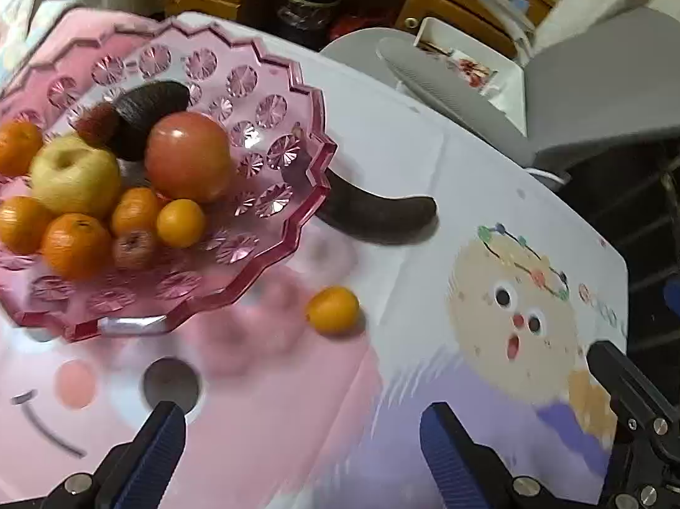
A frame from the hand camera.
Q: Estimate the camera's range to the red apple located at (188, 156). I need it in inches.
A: Around 8.9 inches.
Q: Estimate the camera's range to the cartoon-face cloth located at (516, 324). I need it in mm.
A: Estimated at 313 millimetres.
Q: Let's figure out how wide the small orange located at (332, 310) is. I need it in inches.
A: About 1.4 inches across.
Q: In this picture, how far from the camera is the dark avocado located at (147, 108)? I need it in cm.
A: Depth: 23.9 centimetres.
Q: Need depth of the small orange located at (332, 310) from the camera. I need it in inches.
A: The depth is 10.0 inches.
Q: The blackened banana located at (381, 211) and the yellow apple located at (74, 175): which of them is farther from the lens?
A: The blackened banana is the farther one.
